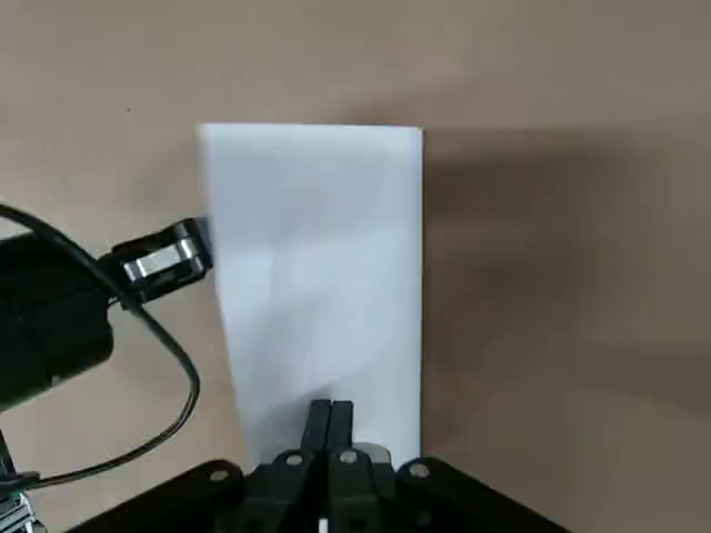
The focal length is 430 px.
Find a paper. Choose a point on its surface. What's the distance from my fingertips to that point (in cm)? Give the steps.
Where the fingertips would meet: pixel (333, 419), depth ~ 15.6 cm
Paper: pixel (317, 204), depth ~ 17.2 cm
Forward = object depth - fingertip depth = 17.2 - 15.6 = 1.6 cm
Right of the fingertips ~ -0.7 cm
Down from the fingertips ~ -8.0 cm
Distance = sqrt(forward**2 + right**2 + down**2) = sqrt(1.6**2 + (-0.7)**2 + (-8.0)**2) = 8.2 cm
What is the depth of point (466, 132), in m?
0.213
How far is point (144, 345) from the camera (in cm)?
40.7
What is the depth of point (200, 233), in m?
0.248
